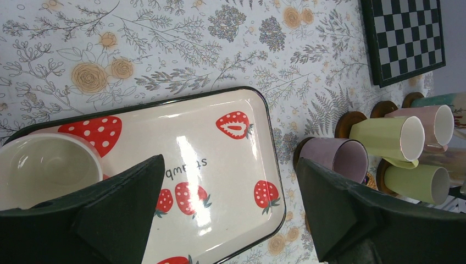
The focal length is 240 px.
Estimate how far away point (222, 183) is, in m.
0.385
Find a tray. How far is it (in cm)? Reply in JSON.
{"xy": [207, 129], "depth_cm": 37.1}
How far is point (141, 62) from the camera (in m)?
0.327
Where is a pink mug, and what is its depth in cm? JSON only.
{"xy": [436, 115], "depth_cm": 45.9}
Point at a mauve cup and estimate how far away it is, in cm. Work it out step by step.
Pixel: (347, 152)
Endpoints: (309, 140), (367, 166)
Size in the image = √((367 − 309)² + (166 − 140)²) = 64 px
Physical size ≈ 10.8 cm
Distance = focal length × physical size ÷ size in the image = 240 × 10.8 ÷ 64 = 40.5 cm
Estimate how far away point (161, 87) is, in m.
0.340
